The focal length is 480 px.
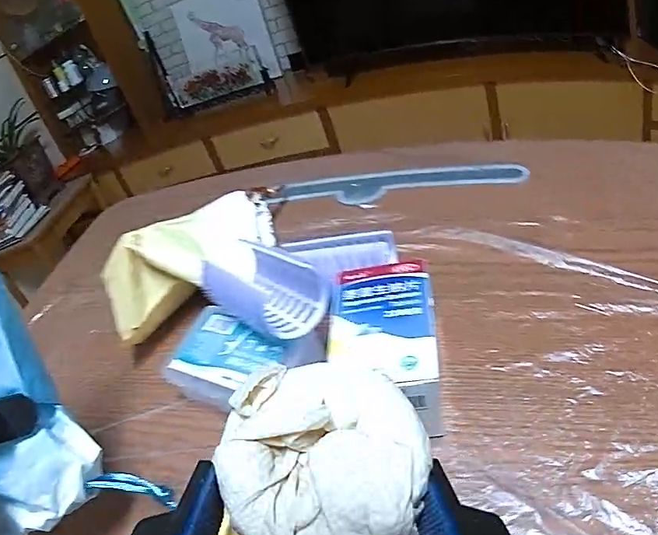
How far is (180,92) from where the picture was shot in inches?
76.03

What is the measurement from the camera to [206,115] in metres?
1.938

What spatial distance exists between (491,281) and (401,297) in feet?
0.278

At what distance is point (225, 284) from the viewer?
0.247 metres

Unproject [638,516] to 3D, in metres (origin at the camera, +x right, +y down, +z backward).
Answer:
(0.130, 0.095, -0.147)

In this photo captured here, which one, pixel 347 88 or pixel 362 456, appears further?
pixel 347 88

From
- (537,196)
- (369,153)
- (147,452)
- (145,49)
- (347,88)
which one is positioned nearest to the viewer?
(147,452)

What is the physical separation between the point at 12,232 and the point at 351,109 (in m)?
1.332

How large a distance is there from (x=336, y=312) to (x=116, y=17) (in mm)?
2211

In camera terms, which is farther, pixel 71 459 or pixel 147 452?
pixel 147 452

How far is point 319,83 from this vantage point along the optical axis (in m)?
1.782

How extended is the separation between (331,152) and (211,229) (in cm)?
147.6

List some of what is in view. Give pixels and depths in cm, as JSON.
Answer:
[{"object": "flat blue-white packet", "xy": [228, 358], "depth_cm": 24.8}, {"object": "lavender plastic comb", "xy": [282, 296], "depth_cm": 24.0}, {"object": "cream crumpled paper ball", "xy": [325, 467], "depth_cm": 9.9}]

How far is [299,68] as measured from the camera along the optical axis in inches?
79.23

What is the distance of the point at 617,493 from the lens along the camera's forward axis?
15.8cm

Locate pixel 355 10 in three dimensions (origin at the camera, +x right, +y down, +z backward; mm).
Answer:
(96, -933, -1546)

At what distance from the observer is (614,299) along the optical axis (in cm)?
23.9

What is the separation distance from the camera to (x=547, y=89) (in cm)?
143.1
